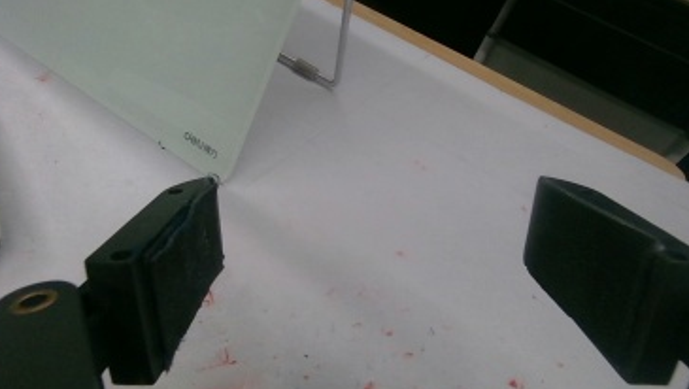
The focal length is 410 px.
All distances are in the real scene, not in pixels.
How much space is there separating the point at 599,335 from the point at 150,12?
22.2cm

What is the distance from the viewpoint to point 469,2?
1.40m

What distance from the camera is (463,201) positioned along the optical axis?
0.853ft

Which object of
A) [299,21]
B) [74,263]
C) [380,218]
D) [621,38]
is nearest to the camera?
[74,263]

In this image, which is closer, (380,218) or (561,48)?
(380,218)

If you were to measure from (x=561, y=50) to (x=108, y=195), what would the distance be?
154.6cm

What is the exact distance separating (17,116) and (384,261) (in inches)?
7.87

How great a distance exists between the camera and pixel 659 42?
1234 mm

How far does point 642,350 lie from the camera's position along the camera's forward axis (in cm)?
6.8

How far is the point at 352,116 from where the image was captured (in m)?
0.29

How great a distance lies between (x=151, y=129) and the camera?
214 millimetres

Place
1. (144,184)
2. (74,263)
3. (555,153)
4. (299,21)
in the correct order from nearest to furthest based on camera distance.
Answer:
1. (74,263)
2. (144,184)
3. (555,153)
4. (299,21)

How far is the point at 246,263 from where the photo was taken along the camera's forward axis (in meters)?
0.18

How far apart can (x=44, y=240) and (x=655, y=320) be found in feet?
0.64

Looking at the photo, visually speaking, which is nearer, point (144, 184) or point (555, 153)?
point (144, 184)

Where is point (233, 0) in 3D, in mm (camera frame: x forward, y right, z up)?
(182, -50, 87)

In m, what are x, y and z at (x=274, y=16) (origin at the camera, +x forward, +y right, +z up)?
(0.176, -0.030, 0.077)

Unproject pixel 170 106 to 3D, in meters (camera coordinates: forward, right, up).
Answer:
(0.206, -0.088, 0.045)

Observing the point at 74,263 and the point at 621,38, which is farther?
the point at 621,38

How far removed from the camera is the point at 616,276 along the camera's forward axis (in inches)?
2.86

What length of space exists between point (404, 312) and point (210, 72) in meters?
0.14

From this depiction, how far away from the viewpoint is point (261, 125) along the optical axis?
0.837 feet

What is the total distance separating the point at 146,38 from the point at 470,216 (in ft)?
0.67
